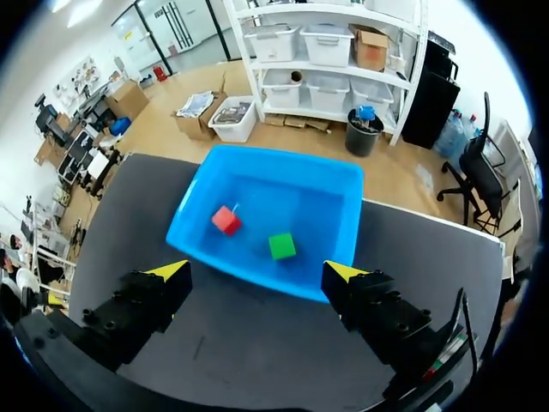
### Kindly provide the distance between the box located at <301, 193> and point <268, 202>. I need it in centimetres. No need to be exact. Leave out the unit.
5

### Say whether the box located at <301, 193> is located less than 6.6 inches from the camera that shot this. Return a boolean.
False

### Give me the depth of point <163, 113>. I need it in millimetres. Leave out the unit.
1896

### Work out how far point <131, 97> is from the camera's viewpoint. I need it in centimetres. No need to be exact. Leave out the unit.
195

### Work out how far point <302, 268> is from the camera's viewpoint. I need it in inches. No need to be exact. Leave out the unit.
9

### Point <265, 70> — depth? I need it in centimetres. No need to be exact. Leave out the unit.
117

